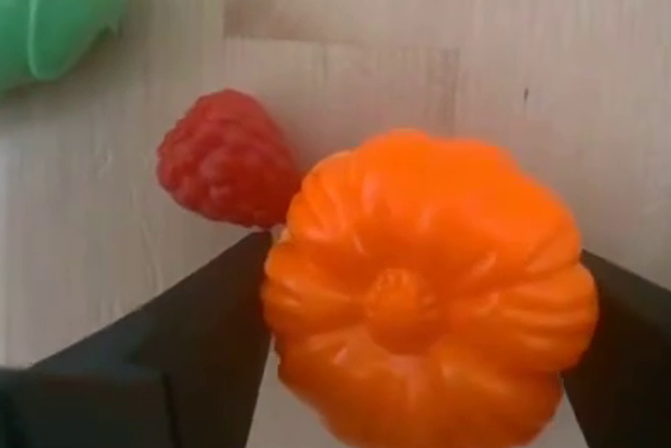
how far r the fingers from the ribbed orange fruit at pixel (430,319)
I need it in inches.
1.2
Should the hand be moved left or right to match up with the small red berry at pixel (227,157)?
left
please estimate depth for the small red berry at pixel (227,157)
I need it in inches.
3.8
